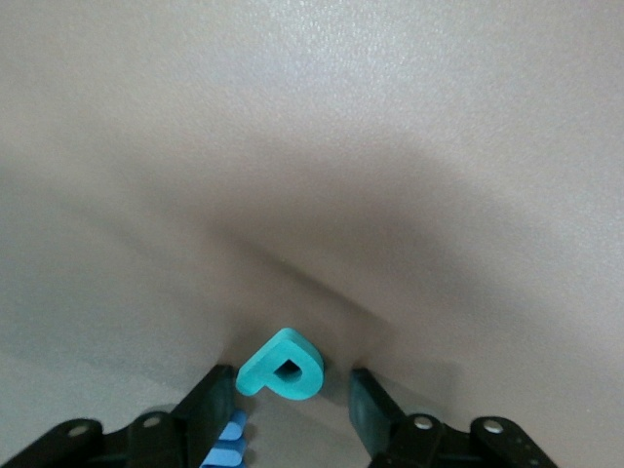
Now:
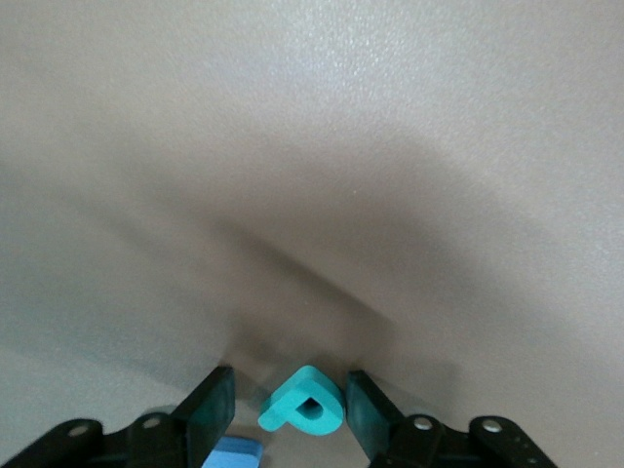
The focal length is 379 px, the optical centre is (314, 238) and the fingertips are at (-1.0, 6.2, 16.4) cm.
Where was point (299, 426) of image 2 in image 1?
[278, 390]
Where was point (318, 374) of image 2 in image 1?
[296, 336]
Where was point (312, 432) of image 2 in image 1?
[291, 397]
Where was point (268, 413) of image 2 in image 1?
[245, 376]
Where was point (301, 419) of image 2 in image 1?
[280, 383]
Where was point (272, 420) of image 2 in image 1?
[250, 384]
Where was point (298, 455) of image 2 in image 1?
[282, 424]
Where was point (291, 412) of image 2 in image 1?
[268, 376]
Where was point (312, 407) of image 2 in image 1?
[292, 371]
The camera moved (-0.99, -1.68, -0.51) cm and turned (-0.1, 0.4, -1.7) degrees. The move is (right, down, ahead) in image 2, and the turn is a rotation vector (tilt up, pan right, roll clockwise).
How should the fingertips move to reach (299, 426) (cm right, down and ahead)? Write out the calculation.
Same point in image 1: (278, 390)
Lens distortion: small
Without the rotation = (278, 390) rotated by (0.1, -0.4, 1.7) degrees = (271, 388)
Disparity in y = 388 − 426 = -38 px
Pixels from centre = 388 − 238 = 150 px
Depth = (focal length × move down − pixels from centre × move ahead) / disparity = (379 × (-1.68) − 150 × (-0.51)) / (-38) = (-636.72 − (-76.5)) / (-38) = -560.22 / (-38) = 14.7 cm
Right of the camera = (x − centre x) × depth / focal length = (299 − 314) × 14.7 / 379 = -0.6 cm
Down from the camera = (y − centre y) × depth / focal length = (426 − 238) × 14.7 / 379 = 7.3 cm
Offset = (right, down, depth) − fingertips = (-0.6, 7.3, 14.7) − (-1.0, 6.2, 16.4) = (0.4, 1.1, -1.7) cm
Between the fingers? yes
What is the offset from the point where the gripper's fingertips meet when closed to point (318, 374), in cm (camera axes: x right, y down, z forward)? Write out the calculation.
Same point in image 1: (296, 336)
Lens distortion: small
Without the rotation = (296, 336) rotated by (0.1, -0.4, 1.7) degrees = (290, 335)
Disparity in y = 335 − 374 = -39 px
Pixels from centre = 335 − 238 = 97 px
Depth = (focal length × move down − pixels from centre × move ahead) / disparity = (379 × (-1.68) − 97 × (-0.51)) / (-39) = (-636.72 − (-49.47)) / (-39) = -587.25 / (-39) = 15.1 cm
Right of the camera = (x − centre x) × depth / focal length = (318 − 314) × 15.1 / 379 = 0.2 cm
Down from the camera = (y − centre y) × depth / focal length = (374 − 238) × 15.1 / 379 = 5.4 cm
Offset = (right, down, depth) − fingertips = (0.2, 5.4, 15.1) − (-1.0, 6.2, 16.4) = (1.2, -0.8, -1.3) cm
Between the fingers? yes
